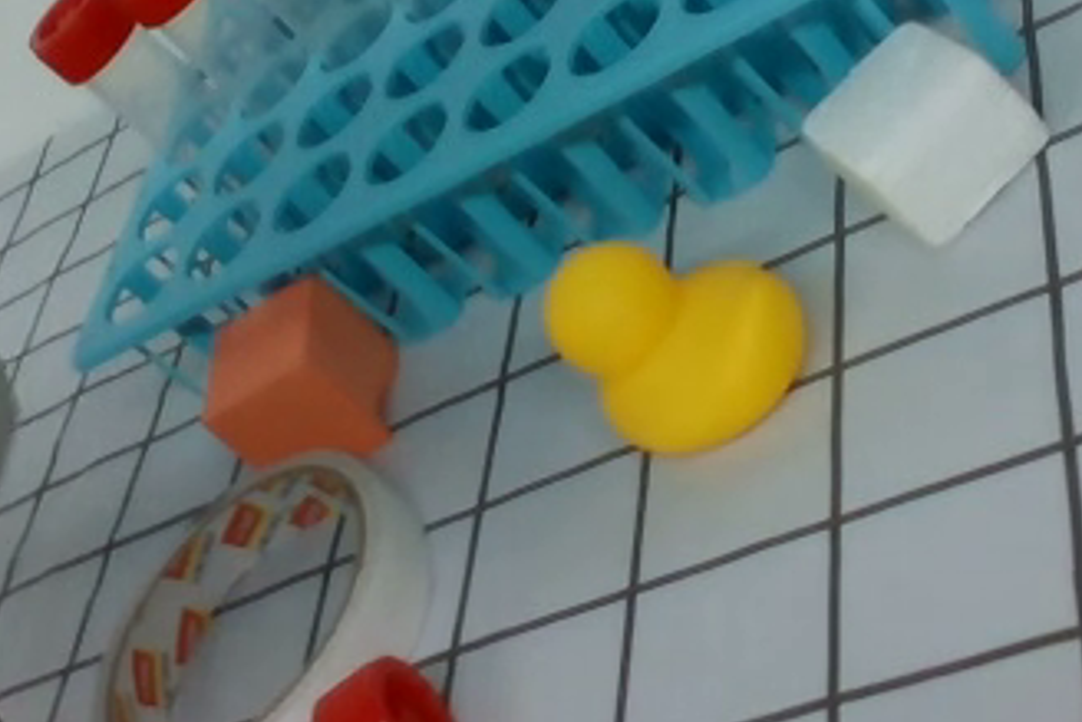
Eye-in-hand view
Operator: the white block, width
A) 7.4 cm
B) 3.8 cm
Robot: B)
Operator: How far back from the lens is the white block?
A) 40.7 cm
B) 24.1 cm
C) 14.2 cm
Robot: A)
